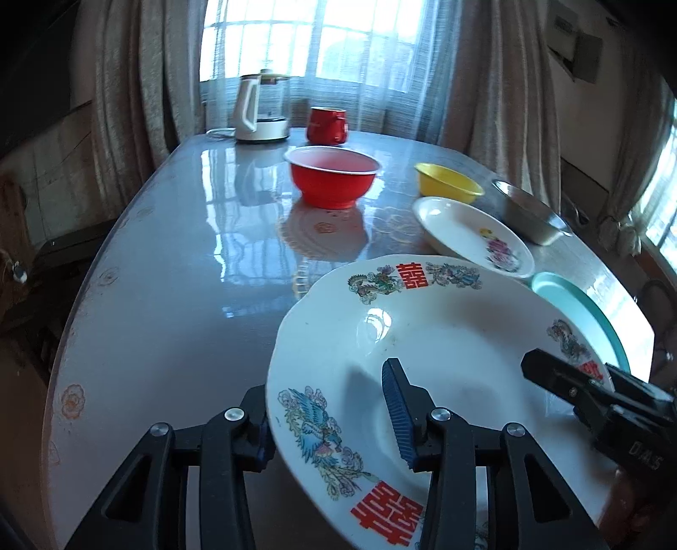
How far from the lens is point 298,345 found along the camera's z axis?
0.10m

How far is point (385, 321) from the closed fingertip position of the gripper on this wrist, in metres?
0.04

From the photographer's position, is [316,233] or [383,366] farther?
[316,233]

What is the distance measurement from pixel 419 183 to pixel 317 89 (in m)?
0.81

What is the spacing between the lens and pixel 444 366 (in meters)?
0.14

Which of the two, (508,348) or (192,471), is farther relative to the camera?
(508,348)

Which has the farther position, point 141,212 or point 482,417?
point 141,212

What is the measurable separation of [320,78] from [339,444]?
114.2cm

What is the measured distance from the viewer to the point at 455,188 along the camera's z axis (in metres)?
0.31

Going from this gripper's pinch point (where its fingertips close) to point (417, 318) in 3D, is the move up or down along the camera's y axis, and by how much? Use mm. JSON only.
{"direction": "up", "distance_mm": 21}

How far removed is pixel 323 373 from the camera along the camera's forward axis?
0.338 ft

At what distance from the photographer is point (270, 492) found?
0.300 feet

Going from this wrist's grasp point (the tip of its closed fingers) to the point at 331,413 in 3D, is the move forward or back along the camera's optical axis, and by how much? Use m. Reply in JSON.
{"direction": "back", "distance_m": 0.039}

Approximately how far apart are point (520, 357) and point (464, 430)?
0.364ft

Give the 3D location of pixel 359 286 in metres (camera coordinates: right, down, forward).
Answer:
(0.013, -0.005, 0.146)

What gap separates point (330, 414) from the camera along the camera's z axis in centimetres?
9.1

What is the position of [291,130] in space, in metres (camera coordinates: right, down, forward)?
(-0.127, -0.469, 0.624)

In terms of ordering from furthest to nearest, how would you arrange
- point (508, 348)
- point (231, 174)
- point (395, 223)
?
point (231, 174) → point (395, 223) → point (508, 348)

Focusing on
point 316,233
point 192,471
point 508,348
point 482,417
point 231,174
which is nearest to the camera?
point 192,471

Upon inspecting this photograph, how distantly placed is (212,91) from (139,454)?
1048 millimetres

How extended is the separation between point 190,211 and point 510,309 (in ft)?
1.05

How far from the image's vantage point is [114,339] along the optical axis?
12.8 cm

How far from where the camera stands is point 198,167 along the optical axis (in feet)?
1.17

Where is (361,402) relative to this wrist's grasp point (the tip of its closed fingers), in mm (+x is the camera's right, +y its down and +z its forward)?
(12, 13, -21)

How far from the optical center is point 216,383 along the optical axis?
0.13 metres

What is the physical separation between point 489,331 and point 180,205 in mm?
336

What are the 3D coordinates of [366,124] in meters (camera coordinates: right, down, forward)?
(0.128, -0.722, 0.920)
